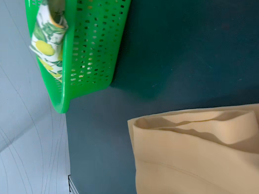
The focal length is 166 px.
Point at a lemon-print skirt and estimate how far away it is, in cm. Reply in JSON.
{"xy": [48, 34], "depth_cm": 16.5}
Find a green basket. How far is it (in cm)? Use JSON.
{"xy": [95, 34], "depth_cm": 22.0}
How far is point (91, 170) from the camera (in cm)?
46.7
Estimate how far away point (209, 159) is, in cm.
14.9
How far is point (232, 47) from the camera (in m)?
0.138
